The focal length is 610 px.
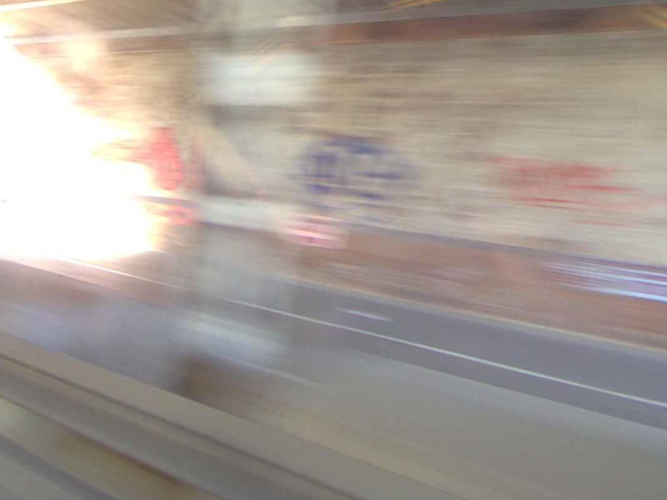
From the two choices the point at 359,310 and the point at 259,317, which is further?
the point at 359,310

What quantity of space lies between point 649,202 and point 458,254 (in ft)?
8.37

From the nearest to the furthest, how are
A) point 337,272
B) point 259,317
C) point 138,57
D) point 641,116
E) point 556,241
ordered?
point 259,317 → point 641,116 → point 556,241 → point 337,272 → point 138,57

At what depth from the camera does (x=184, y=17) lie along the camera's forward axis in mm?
3020

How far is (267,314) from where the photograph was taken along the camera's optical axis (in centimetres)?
710

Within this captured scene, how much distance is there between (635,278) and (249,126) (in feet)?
19.7

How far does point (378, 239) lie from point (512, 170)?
7.36 ft

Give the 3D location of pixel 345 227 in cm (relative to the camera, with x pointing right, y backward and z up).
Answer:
(21, -980, 34)

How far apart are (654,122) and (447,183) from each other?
9.33 feet

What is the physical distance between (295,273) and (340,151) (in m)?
2.11

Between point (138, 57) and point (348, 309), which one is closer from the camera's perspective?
point (348, 309)

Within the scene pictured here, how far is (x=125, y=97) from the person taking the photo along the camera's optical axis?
13.0 m

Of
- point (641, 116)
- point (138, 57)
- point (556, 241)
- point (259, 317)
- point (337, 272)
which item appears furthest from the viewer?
point (138, 57)

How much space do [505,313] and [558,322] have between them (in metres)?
0.70

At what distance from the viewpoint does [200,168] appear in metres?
2.95

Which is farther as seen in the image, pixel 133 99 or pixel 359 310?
pixel 133 99

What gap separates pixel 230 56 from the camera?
2882 millimetres

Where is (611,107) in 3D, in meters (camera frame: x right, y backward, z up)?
(3.61, -7.76, 1.77)

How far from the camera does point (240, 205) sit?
3.09m

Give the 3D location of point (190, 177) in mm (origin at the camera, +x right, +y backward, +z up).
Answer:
(-695, -3012, 344)

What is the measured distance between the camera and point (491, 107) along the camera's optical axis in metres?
8.61

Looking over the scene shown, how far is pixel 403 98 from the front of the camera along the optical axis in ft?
30.7

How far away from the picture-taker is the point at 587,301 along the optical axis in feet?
25.6
